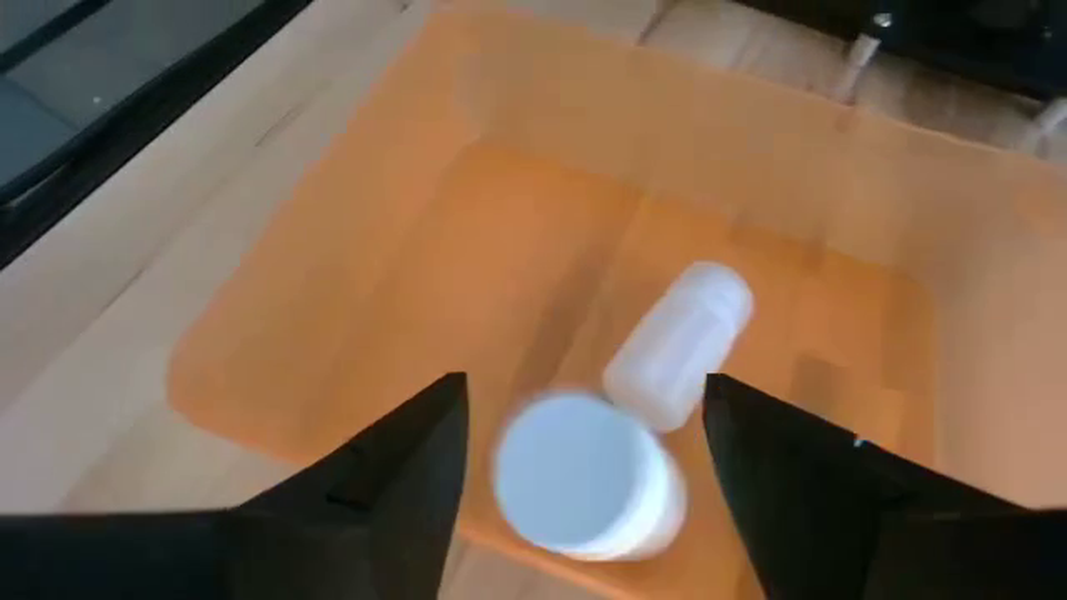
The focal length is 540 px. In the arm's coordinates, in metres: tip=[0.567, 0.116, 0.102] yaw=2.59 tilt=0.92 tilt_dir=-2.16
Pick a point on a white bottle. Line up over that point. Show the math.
White bottle: pixel (587, 475)
Going straight down, the gripper lands at: (580, 433)
Gap right in the image ~ 0.000 m
Gap up in the image ~ -0.010 m
Image right, in the arm's axes = (cos(yaw), sin(yaw)) = (cos(2.59), sin(2.59)) = (-0.852, 0.524)
Image up, in the arm's axes = (-sin(yaw), cos(yaw)) = (-0.524, -0.852)
Move = gap right * image right + gap up * image up = 0.000 * (-0.852, 0.524) + (-0.010) * (-0.524, -0.852) = (0.005, 0.009) m
Target = tip + move = (0.567, 0.116) + (0.005, 0.009) = (0.572, 0.125) m
Length of the move = sqrt(0.005**2 + 0.009**2) = 0.010 m
Lined up before the move (within 0.02 m)? 0.010 < 0.02, so yes
